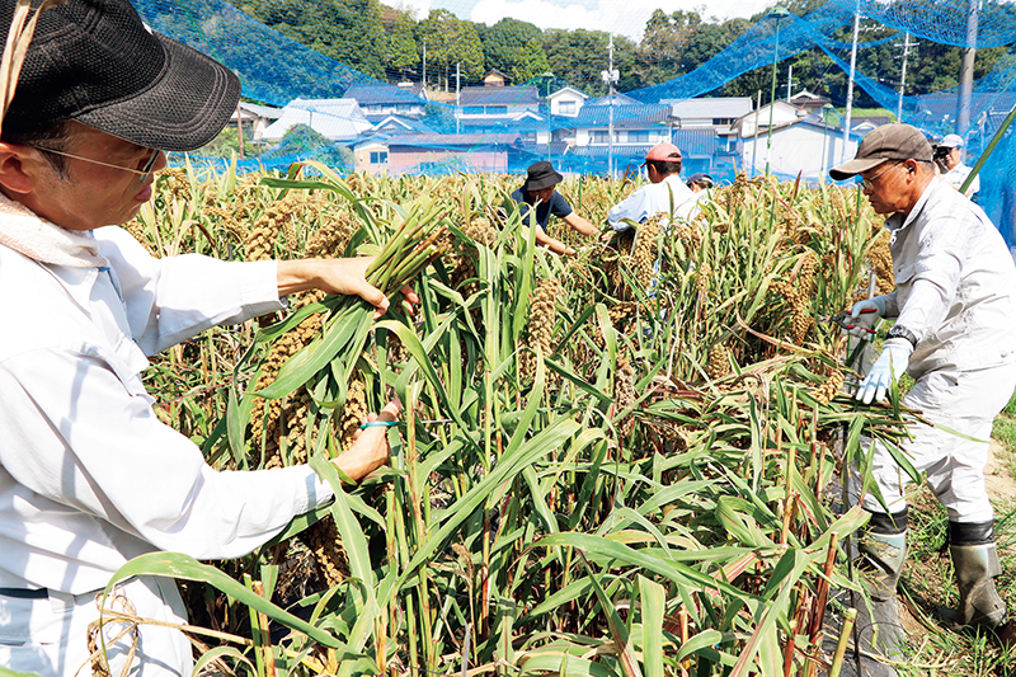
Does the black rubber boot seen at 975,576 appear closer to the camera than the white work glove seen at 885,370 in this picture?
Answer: No.
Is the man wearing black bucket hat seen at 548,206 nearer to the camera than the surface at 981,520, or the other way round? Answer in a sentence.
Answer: Comparing how far the surface at 981,520 and the man wearing black bucket hat seen at 548,206 are from the camera, the nearer is the surface at 981,520.
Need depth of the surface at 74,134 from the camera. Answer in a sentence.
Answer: The camera is separated from the surface at 74,134 by 160.6 cm.
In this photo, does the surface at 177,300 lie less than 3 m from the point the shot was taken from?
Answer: Yes.
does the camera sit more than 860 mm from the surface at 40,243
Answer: Yes.
